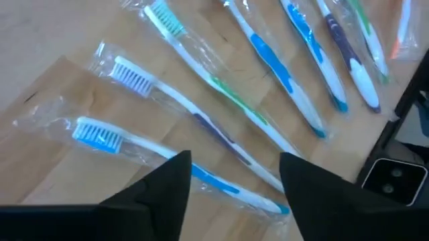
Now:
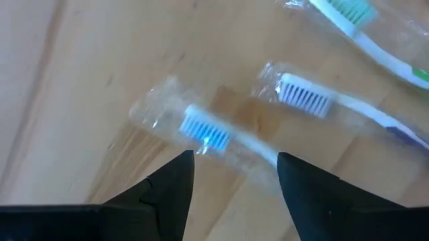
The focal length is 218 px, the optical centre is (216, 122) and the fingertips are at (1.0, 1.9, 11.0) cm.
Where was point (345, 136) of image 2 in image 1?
[165, 118]
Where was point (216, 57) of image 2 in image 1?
[56, 27]
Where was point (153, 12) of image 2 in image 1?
out of view
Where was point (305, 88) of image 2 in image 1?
[131, 69]
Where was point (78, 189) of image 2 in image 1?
out of view
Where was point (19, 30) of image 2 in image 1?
out of view
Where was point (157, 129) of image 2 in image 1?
out of view
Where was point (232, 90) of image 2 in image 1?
[70, 60]
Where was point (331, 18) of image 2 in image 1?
[158, 27]
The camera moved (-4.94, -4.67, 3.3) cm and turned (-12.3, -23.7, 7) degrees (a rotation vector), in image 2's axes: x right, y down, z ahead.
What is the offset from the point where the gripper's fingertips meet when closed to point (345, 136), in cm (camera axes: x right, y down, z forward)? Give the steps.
In image 1: (165, 118)
Lens distortion: small
With the camera's turn undone = (165, 118) rotated by (12.3, 23.7, -7) degrees = (253, 71)
Disparity in x = 253 - 345 = -92 px
Pixels from centre = 253 - 216 = 37 px
Depth = (focal length · move right - pixels from centre · move ahead) / disparity = (218 · (-4.94) - 37 · 3.3) / (-92) = (-1076.92 - 122.1) / (-92) = -1199.02 / (-92) = 13.0 cm
Right of the camera = (x - centre x) · depth / focal length = (345 - 216) · 13.0 / 218 = 7.7 cm
Down from the camera = (y - centre y) · depth / focal length = (136 - 122) · 13.0 / 218 = 0.8 cm
From the fingertips = (right, down, depth) - fingertips = (7.7, 0.8, 13.0) - (1.0, 1.9, 11.0) = (6.7, -1.1, 2.0) cm
Between the fingers? no
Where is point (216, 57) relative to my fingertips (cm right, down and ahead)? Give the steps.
In image 1: (56, 27)
Lens distortion: small
With the camera's turn undone = (56, 27) rotated by (12.3, 23.7, -7) degrees = (147, 5)
Disparity in x = 147 - 216 = -69 px
Pixels from centre = 147 - 216 = -69 px
Depth = (focal length · move right - pixels from centre · move ahead) / disparity = (218 · (-4.94) - (-69) · 3.3) / (-69) = (-1076.92 - (-227.7)) / (-69) = -849.22 / (-69) = 12.3 cm
Right of the camera = (x - centre x) · depth / focal length = (216 - 216) · 12.3 / 218 = 0.0 cm
Down from the camera = (y - centre y) · depth / focal length = (57 - 122) · 12.3 / 218 = -3.7 cm
From the fingertips = (right, down, depth) - fingertips = (0.0, -3.7, 12.3) - (1.0, 1.9, 11.0) = (-1.0, -5.6, 1.3) cm
Between the fingers? no
